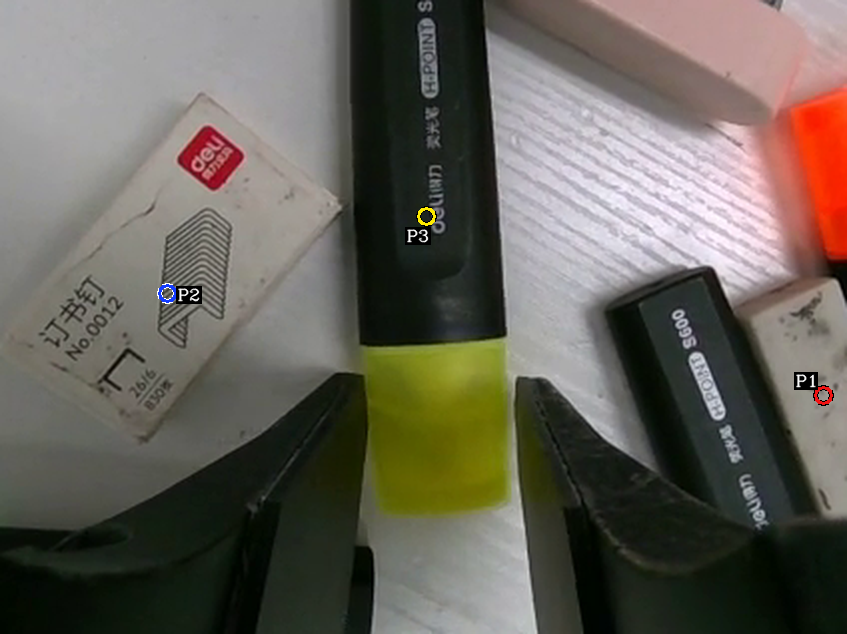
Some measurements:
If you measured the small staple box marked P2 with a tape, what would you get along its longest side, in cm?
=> 5.5 cm
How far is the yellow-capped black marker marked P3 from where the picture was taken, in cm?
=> 13.8 cm
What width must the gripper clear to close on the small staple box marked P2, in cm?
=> 2.8 cm
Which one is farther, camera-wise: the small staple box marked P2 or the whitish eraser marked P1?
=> The whitish eraser
